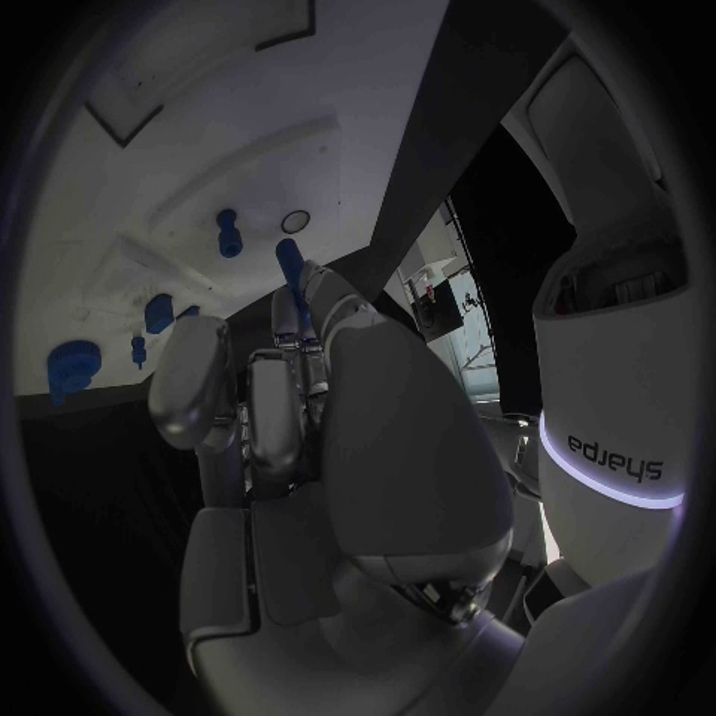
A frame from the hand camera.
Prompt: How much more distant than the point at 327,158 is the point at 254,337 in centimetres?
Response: 25.7

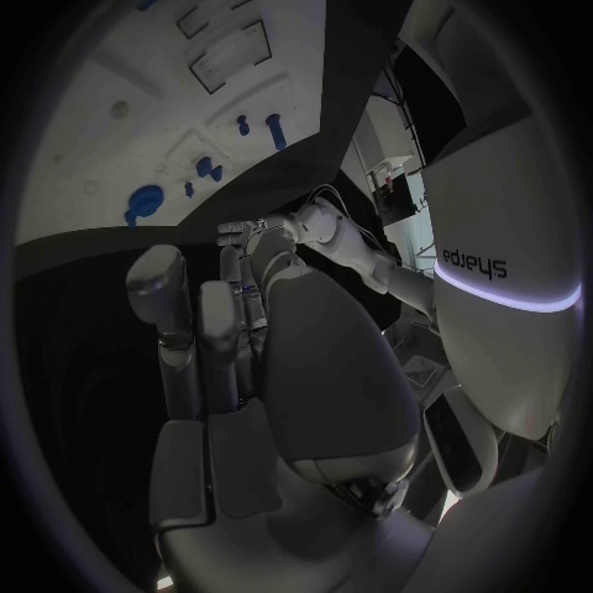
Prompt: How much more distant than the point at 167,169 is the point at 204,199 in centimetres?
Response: 14.7

